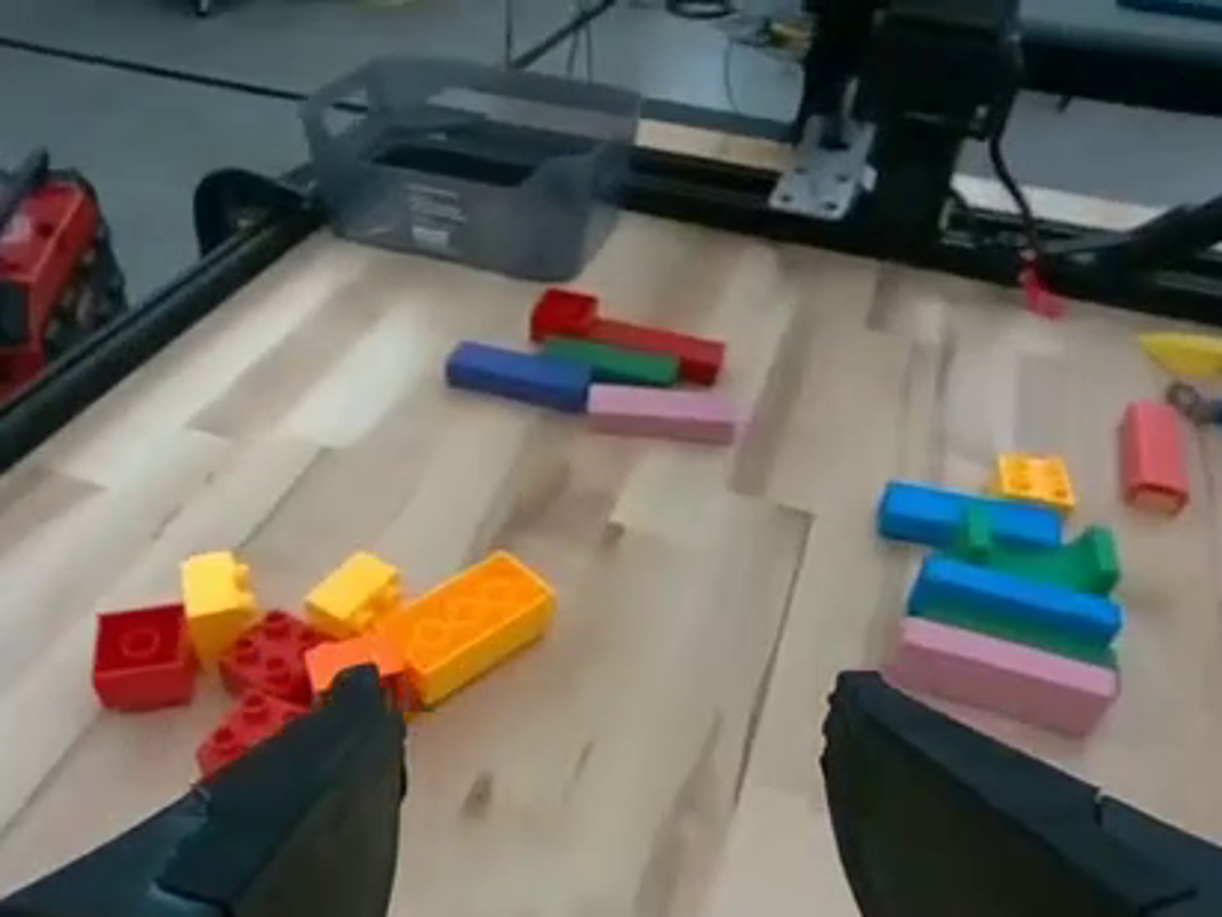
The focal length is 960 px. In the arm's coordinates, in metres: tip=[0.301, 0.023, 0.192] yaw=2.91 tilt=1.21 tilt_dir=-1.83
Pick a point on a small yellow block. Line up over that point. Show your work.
Small yellow block: pixel (348, 603)
Where the gripper would land: below the image
Gap right in the image ≈ -0.068 m
Gap up in the image ≈ 0.183 m
Image right, in the arm's axes = (cos(yaw), sin(yaw)) = (cos(2.91), sin(2.91)) = (-0.973, 0.230)
Image up, in the arm's axes = (-sin(yaw), cos(yaw)) = (-0.230, -0.973)
Move = gap right × image right + gap up × image up = -0.068 × (-0.973, 0.230) + 0.183 × (-0.230, -0.973) = (0.024, -0.194) m
Target = tip + move = (0.301, 0.023) + (0.024, -0.194) = (0.325, -0.171) m
Length of the move = √(0.024² + (-0.194)²) = 0.195 m
Lined up already (within 0.02 m)? 0.195 ≥ 0.02, so no
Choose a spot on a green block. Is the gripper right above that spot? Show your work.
Green block: pixel (636, 369)
Where the gripper would land: below the image
Gap right in the image ≈ 0.054 m
Gap up in the image ≈ 0.375 m
Image right, in the arm's axes = (cos(yaw), sin(yaw)) = (cos(2.91), sin(2.91)) = (-0.973, 0.230)
Image up, in the arm's axes = (-sin(yaw), cos(yaw)) = (-0.230, -0.973)
Move = gap right × image right + gap up × image up = 0.054 × (-0.973, 0.230) + 0.375 × (-0.230, -0.973) = (-0.139, -0.352) m
Target = tip + move = (0.301, 0.023) + (-0.139, -0.352) = (0.162, -0.329) m
Length of the move = √((-0.139)² + (-0.352)²) = 0.378 m
Lined up (within 0.02 m)? 0.378 ≥ 0.02, so no
